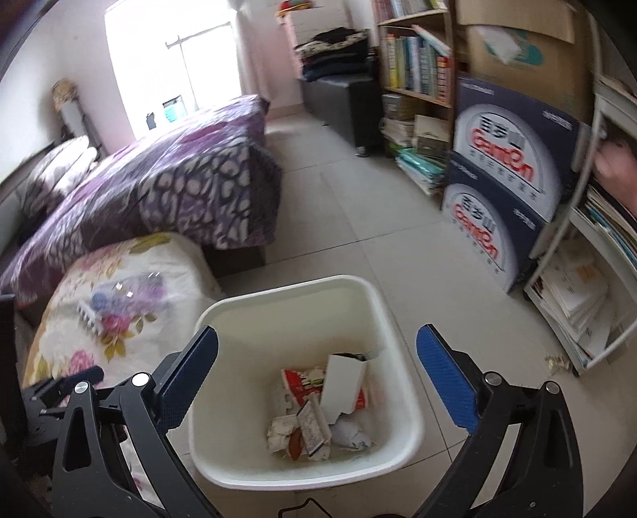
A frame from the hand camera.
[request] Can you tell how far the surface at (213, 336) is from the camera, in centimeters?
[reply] Roughly 10.0 cm from the viewpoint.
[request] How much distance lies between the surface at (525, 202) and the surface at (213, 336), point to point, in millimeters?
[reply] Roughly 603 mm.
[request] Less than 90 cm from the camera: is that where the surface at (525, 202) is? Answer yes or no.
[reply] yes
